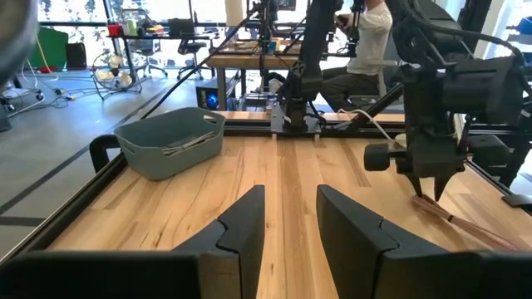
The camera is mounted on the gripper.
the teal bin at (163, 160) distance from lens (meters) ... 0.492
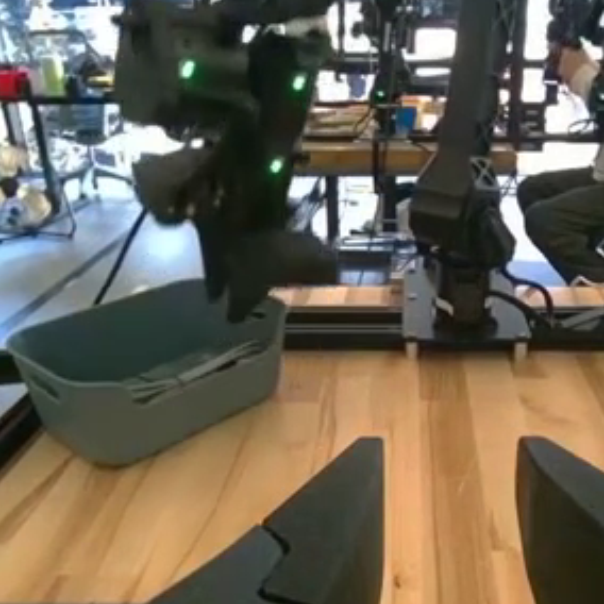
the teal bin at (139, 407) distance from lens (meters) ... 0.498
